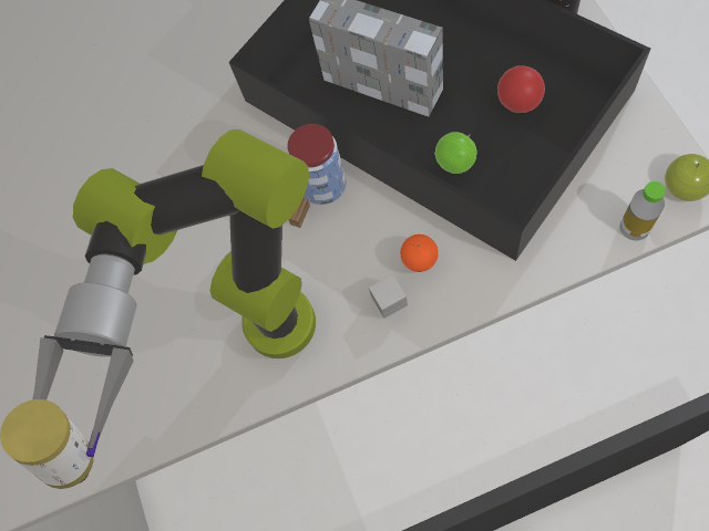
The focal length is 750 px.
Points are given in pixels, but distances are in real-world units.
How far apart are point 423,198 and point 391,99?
0.727 ft

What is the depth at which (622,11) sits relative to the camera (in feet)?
8.340

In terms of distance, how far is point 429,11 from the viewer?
147.2 cm

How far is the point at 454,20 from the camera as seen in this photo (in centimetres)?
145.7

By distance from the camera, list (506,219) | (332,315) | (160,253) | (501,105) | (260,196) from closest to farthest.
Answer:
(260,196), (160,253), (506,219), (332,315), (501,105)

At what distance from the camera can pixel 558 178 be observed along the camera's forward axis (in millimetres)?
1176

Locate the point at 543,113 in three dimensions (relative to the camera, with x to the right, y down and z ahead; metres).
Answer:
(0.341, -0.275, 1.357)

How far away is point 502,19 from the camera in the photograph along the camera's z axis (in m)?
1.411

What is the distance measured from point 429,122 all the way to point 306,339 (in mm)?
466

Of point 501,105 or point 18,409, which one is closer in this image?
point 18,409

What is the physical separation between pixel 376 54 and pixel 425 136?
17.8 centimetres

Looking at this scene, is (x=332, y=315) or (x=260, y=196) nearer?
(x=260, y=196)

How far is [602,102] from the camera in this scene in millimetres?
1352

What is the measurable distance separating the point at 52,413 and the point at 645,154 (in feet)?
3.399

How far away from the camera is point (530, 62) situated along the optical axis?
55.17 inches

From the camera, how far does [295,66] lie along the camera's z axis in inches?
57.44

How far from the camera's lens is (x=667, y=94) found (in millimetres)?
2402

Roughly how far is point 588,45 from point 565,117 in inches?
5.08

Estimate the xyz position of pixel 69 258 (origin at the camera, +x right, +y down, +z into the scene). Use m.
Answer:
(-0.514, -0.013, 1.360)

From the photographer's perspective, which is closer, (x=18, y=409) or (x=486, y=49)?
(x=18, y=409)

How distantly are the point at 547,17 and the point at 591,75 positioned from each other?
138 mm

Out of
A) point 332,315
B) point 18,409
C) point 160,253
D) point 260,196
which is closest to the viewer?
point 18,409

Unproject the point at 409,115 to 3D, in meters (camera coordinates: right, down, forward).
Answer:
(0.101, -0.277, 1.388)
